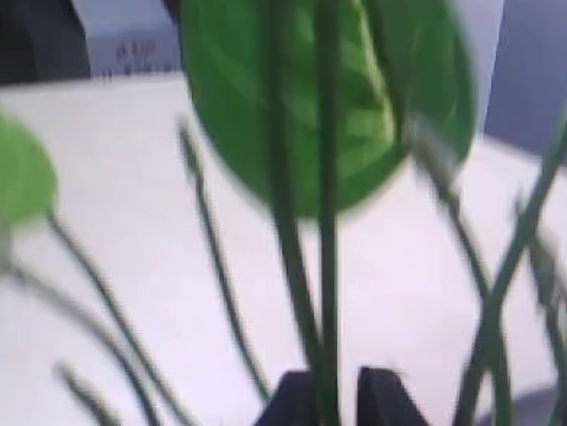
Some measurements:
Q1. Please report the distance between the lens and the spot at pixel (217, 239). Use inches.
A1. roughly 19.5 in

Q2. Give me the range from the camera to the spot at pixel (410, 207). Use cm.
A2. roughly 55.3 cm

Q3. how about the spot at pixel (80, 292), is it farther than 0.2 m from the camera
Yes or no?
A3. yes

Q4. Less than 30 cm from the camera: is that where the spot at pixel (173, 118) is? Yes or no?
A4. no

